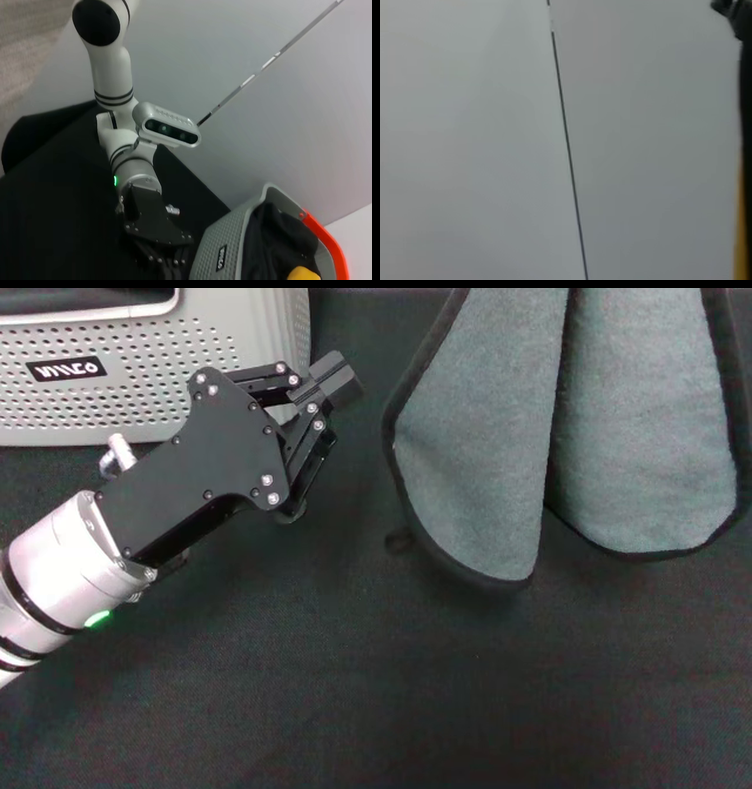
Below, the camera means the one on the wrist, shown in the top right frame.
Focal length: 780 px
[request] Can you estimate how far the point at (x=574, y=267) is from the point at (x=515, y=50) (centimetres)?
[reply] ~27.7 centimeters
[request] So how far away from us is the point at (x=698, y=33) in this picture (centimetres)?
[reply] ~97.2 centimeters
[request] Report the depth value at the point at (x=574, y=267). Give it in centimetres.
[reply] ~93.1 centimeters
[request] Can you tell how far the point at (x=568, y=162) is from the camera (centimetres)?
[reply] ~100.4 centimeters
